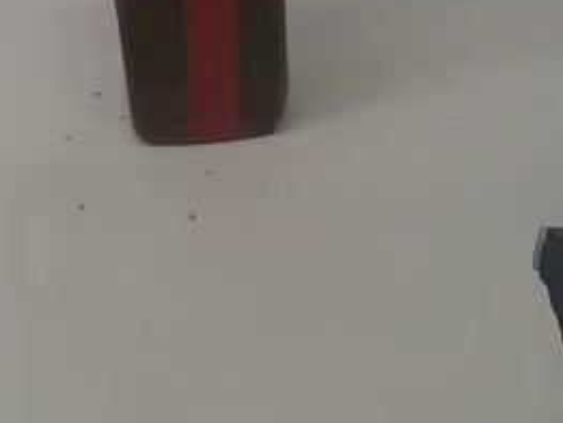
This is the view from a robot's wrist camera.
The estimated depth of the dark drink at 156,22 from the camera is 20.6 cm.
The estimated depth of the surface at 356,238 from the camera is 18.7 cm.
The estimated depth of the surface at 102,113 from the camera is 22.7 cm.
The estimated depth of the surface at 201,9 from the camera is 20.4 cm.
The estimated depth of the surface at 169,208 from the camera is 19.6 cm.
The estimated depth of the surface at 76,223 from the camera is 19.3 cm.
